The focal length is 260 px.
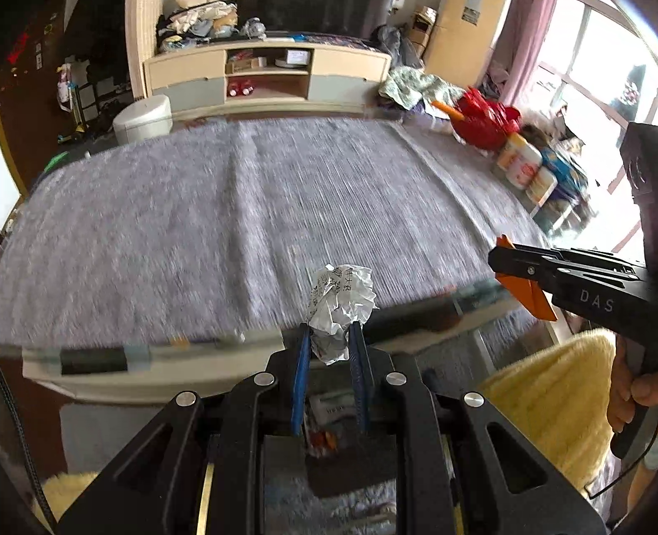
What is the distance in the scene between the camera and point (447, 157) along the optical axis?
0.447 m

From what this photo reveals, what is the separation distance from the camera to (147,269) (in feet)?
0.687

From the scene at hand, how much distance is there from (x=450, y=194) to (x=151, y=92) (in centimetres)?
164.6

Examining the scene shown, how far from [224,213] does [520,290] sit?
0.291 m

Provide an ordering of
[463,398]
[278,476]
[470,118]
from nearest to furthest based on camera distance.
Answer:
[463,398] < [278,476] < [470,118]

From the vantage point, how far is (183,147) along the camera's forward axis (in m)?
0.341

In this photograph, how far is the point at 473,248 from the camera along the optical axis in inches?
11.64

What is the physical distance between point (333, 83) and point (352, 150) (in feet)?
4.256

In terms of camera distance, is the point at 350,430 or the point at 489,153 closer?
the point at 350,430

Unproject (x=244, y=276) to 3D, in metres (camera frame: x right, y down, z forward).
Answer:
(-0.076, 0.008, 0.223)

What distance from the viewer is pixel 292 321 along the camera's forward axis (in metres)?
0.207

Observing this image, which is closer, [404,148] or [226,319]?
[226,319]

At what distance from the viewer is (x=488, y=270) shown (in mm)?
278

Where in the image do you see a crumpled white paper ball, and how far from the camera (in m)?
(341, 300), 0.120 m

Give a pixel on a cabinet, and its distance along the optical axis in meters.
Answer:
[268, 81], 1.354 meters

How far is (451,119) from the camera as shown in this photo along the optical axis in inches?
20.89

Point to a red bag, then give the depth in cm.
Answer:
(484, 119), 46.6 cm

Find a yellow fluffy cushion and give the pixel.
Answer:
[551, 398]

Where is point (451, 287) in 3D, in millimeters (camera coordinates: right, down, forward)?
(131, 22, 253)

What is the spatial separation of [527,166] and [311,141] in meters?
0.473

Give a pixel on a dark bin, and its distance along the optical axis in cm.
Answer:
[351, 469], 39.4 cm

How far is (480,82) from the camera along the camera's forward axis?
4.302 feet
